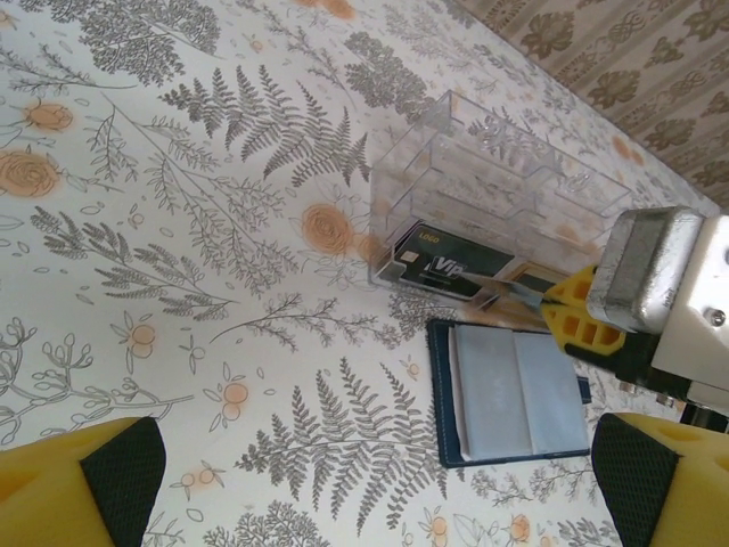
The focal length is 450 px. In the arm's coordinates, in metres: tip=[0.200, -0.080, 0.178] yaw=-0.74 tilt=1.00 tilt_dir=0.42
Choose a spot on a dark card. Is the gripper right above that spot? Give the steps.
Dark card: pixel (434, 255)
Going straight down, the gripper lands at: (200, 461)
Gap right in the image: about 0.132 m
Gap up in the image: about 0.136 m
Image right, in the arm's axes = (cos(yaw), sin(yaw)) = (cos(-0.74), sin(-0.74)) = (0.738, -0.674)
Image up, in the arm's axes = (-sin(yaw), cos(yaw)) = (0.674, 0.738)
Move = gap right * image right + gap up * image up = 0.132 * (0.738, -0.674) + 0.136 * (0.674, 0.738) = (0.189, 0.011) m
New position = tip + move = (0.200, -0.080) + (0.189, 0.011) = (0.389, -0.069) m
Length of the move = sqrt(0.189^2 + 0.011^2) = 0.189 m
Lined up (within 0.02 m)? 0.189 >= 0.02, so no
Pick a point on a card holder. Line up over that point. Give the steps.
Card holder: pixel (439, 327)
Going straight down, the gripper lands at: (200, 461)
Gap right in the image: about 0.156 m
Gap up in the image: about 0.094 m
Image right, in the arm's axes = (cos(yaw), sin(yaw)) = (cos(-0.74), sin(-0.74)) = (0.738, -0.674)
Image up, in the arm's axes = (-sin(yaw), cos(yaw)) = (0.674, 0.738)
Move = gap right * image right + gap up * image up = 0.156 * (0.738, -0.674) + 0.094 * (0.674, 0.738) = (0.178, -0.036) m
New position = tip + move = (0.200, -0.080) + (0.178, -0.036) = (0.378, -0.116) m
Length of the move = sqrt(0.178^2 + (-0.036)^2) = 0.182 m
Already lined up (within 0.02 m)? 0.182 >= 0.02, so no
